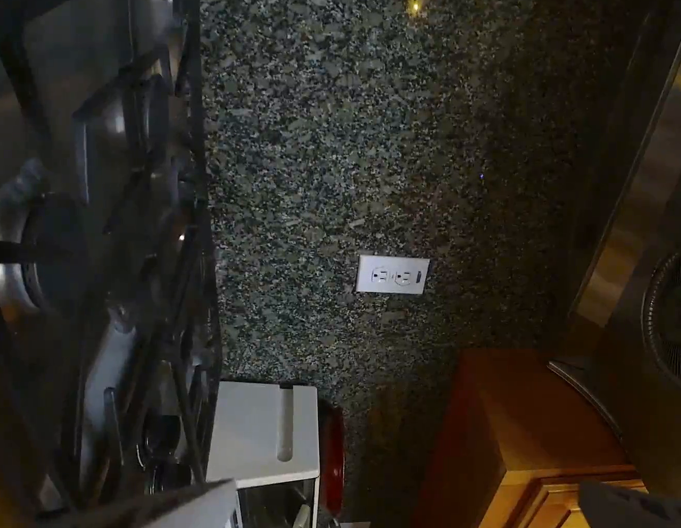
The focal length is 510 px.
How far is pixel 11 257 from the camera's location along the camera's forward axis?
212 millimetres

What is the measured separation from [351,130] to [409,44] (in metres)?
0.129

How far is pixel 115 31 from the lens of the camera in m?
0.332

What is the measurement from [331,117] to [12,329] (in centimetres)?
53.3

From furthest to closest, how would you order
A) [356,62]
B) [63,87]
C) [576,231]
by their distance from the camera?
1. [576,231]
2. [356,62]
3. [63,87]

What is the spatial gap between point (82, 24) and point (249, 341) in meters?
0.654

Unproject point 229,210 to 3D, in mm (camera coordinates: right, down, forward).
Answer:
(-158, -78, 747)

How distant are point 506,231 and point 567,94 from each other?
0.708 feet

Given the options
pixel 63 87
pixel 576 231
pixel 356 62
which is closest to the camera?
pixel 63 87

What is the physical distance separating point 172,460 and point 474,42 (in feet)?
1.955

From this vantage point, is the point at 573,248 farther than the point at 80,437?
Yes

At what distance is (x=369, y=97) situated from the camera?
672mm

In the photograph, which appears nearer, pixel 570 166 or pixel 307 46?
pixel 307 46

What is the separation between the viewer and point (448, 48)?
0.643m

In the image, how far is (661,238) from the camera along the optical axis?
0.678 m

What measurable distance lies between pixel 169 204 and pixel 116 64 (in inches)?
6.36

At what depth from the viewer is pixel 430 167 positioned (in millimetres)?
726

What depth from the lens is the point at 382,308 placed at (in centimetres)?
85.2

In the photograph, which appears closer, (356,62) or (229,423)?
(356,62)

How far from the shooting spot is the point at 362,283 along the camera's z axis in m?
0.825

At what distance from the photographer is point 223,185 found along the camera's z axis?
2.386ft

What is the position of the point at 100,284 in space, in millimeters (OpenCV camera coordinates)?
(-153, 11, 329)

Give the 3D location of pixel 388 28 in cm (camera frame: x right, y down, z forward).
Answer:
(5.4, -28.7, 63.0)
